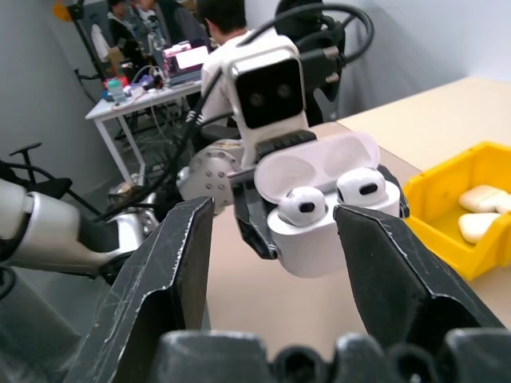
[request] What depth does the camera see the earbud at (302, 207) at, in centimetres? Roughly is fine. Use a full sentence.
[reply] From the viewpoint of this photo, the earbud at (302, 207) is 13 cm away.
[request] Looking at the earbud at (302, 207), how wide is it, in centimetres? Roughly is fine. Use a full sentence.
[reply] From the image, the width of the earbud at (302, 207) is estimated at 2 cm.
